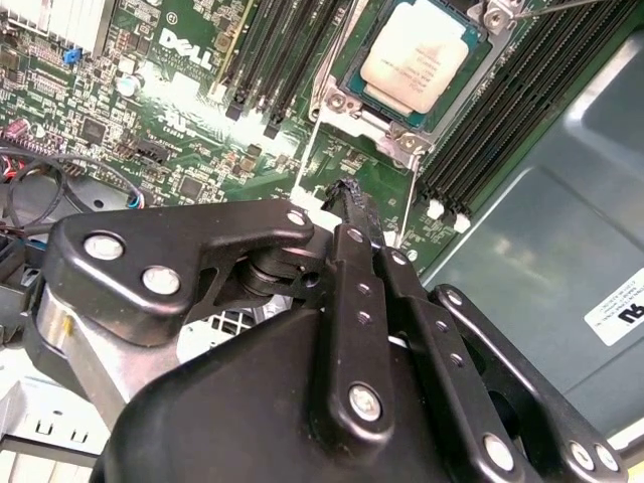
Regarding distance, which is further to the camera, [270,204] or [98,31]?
[98,31]

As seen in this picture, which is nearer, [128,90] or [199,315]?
[199,315]

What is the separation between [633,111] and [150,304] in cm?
22.8

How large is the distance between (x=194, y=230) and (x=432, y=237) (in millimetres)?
202

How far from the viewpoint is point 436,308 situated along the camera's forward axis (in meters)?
0.106

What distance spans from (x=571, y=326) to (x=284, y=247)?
136 mm

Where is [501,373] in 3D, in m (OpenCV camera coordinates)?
(0.048, 0.036, 0.106)

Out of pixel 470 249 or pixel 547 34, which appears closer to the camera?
pixel 547 34

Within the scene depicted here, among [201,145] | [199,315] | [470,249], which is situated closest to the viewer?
[199,315]

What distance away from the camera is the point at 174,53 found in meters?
0.197

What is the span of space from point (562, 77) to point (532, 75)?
0.055ft

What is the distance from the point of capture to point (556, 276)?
0.186 metres

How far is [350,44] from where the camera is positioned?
19.7 cm

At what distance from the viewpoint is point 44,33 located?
184mm

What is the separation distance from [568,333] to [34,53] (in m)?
0.282

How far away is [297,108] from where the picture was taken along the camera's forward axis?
0.215 m

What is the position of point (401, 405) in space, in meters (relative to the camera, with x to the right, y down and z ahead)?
(0.016, 0.033, 0.077)

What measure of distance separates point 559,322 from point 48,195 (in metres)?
0.285

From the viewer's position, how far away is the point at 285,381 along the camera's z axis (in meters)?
0.070

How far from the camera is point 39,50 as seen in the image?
19.4 centimetres

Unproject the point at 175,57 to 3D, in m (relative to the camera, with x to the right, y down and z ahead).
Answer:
(-0.073, -0.091, 0.198)

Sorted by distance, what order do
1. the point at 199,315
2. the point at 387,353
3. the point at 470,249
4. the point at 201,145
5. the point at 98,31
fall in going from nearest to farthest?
the point at 387,353 → the point at 199,315 → the point at 98,31 → the point at 201,145 → the point at 470,249

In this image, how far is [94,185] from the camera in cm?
24.6
